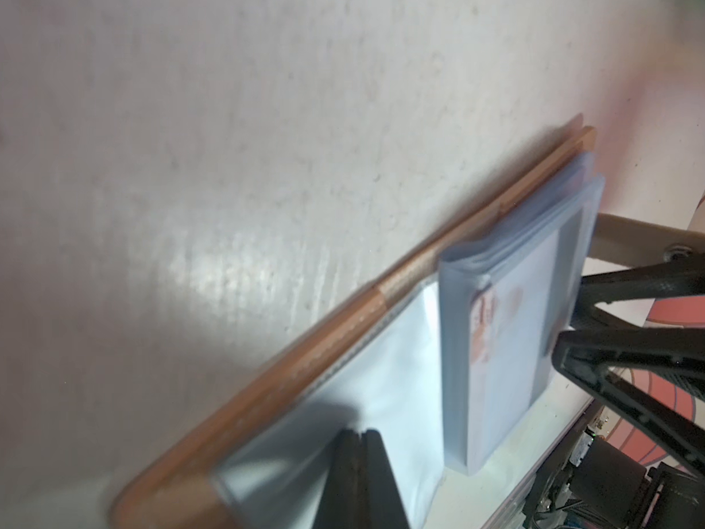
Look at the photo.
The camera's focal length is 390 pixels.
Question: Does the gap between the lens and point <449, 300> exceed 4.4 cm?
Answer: yes

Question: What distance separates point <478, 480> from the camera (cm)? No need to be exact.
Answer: ~22 cm

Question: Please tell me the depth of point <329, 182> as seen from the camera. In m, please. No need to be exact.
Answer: ~0.06 m

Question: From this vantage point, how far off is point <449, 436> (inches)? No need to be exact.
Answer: ~5 in

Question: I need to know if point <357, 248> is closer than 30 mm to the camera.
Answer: no

